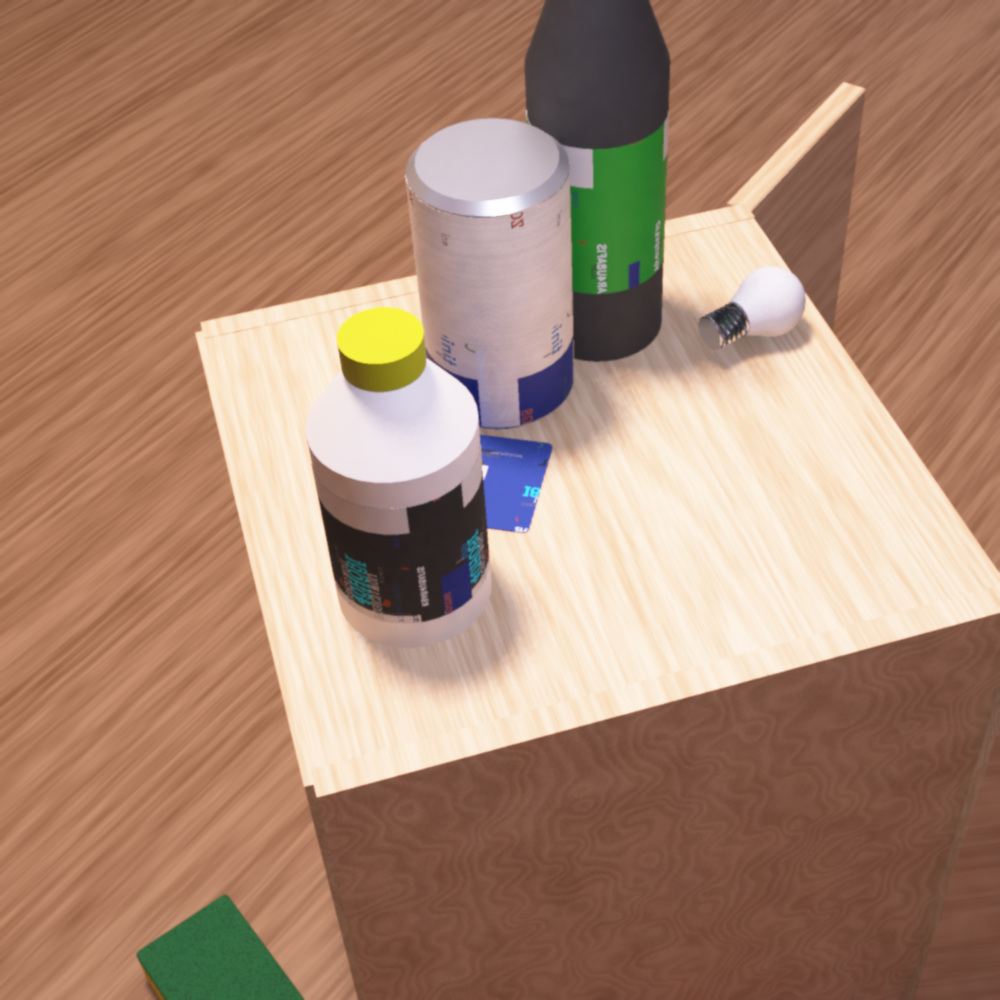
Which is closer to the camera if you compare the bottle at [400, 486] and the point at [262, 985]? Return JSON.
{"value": "bottle at [400, 486]"}
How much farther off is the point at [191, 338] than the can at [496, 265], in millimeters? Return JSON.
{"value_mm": 912}
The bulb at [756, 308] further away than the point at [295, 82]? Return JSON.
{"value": false}
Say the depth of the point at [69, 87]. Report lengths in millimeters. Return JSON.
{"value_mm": 1868}
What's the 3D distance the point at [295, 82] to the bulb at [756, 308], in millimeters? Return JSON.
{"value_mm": 1272}
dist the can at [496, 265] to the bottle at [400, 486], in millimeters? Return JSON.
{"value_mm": 122}
